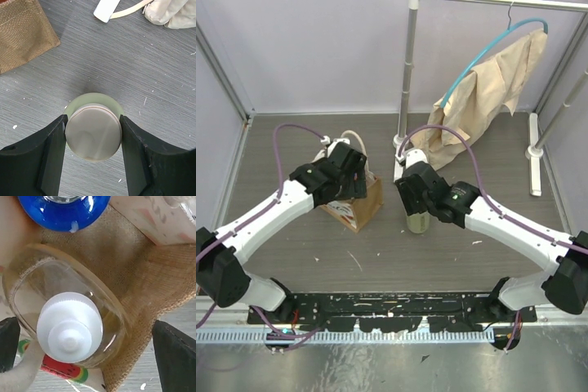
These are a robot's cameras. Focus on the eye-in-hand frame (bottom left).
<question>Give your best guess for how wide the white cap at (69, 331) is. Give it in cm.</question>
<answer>3.1 centimeters.</answer>
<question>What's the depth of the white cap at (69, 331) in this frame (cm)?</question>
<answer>11.2 centimeters.</answer>
